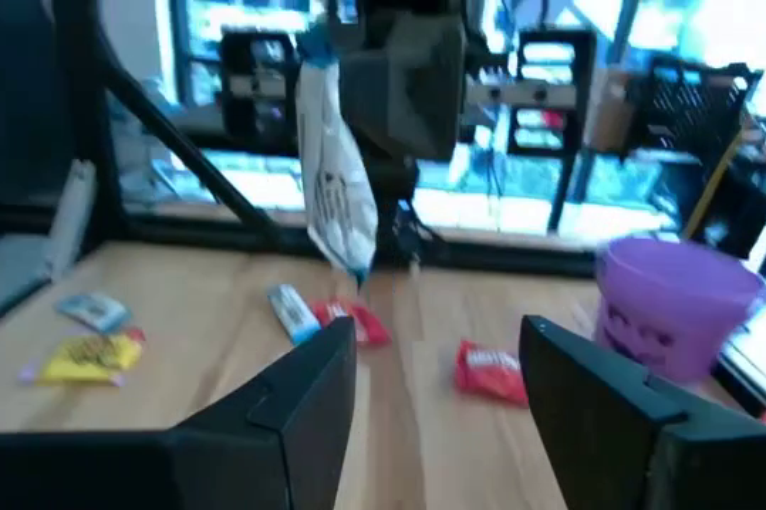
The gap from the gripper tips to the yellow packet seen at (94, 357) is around 409 millimetres.
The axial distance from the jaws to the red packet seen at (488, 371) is 269 millimetres.
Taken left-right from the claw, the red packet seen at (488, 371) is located 69 millimetres right.
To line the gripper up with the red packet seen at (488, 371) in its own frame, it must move 196 millimetres down.
